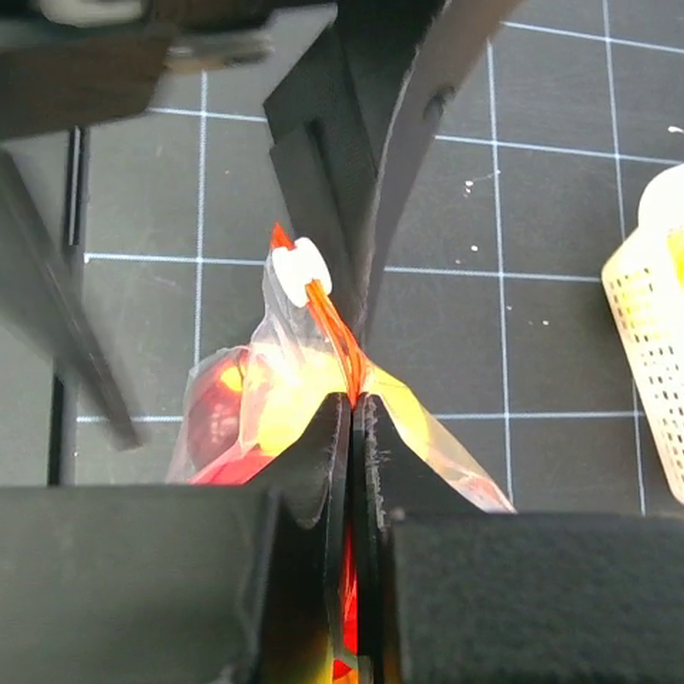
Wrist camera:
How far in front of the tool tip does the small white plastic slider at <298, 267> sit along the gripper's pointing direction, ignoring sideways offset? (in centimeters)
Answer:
Something like 2.1 centimeters.
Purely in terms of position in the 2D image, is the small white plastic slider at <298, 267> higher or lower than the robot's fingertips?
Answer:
In the 2D image, the small white plastic slider at <298, 267> appears higher than the robot's fingertips.
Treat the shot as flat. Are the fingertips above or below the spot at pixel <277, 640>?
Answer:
The fingertips appear above the spot at pixel <277, 640> in the shot.
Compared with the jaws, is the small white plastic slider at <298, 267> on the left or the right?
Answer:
Hmm, left.
